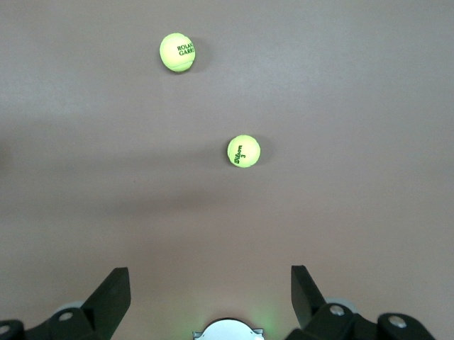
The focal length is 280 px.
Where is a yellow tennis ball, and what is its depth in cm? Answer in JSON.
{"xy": [177, 51], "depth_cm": 51.2}
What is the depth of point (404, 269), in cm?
68.0
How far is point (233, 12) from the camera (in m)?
0.549
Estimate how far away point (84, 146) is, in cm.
61.4
